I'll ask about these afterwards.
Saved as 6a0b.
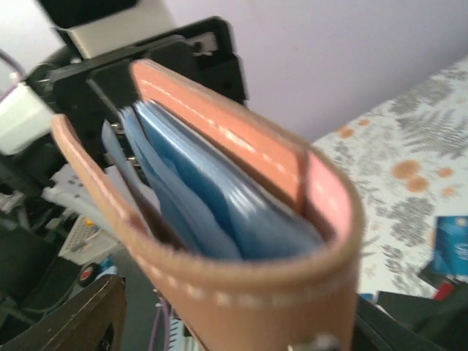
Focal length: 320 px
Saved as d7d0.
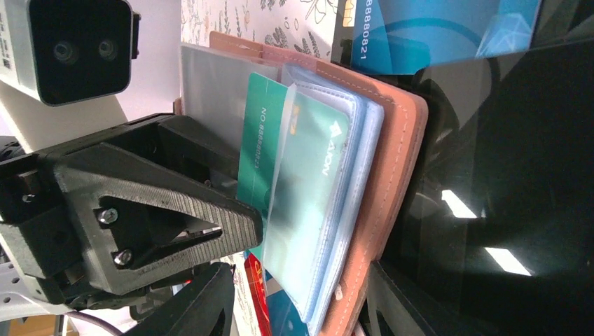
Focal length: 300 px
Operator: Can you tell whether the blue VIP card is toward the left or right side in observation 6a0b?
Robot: right
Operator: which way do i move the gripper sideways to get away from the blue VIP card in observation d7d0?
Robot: left
